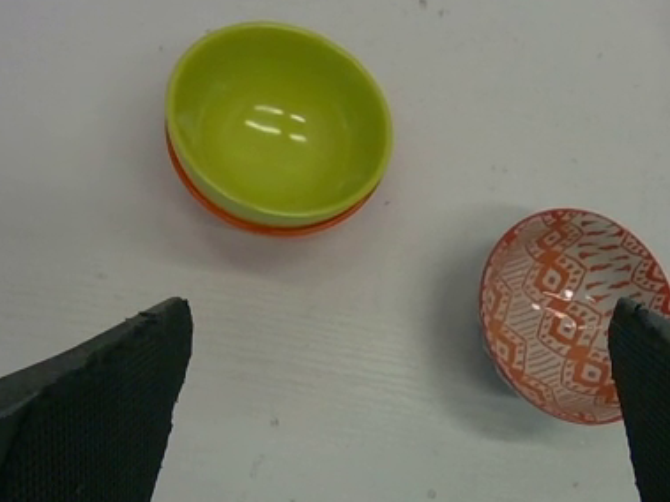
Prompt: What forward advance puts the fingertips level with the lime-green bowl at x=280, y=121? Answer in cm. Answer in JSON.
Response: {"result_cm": 21.7}

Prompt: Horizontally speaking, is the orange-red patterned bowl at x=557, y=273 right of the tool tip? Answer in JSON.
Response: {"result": true}

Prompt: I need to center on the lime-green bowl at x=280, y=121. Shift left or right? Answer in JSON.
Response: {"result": "left"}

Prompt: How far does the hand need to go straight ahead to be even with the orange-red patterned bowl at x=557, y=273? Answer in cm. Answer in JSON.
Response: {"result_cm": 17.8}

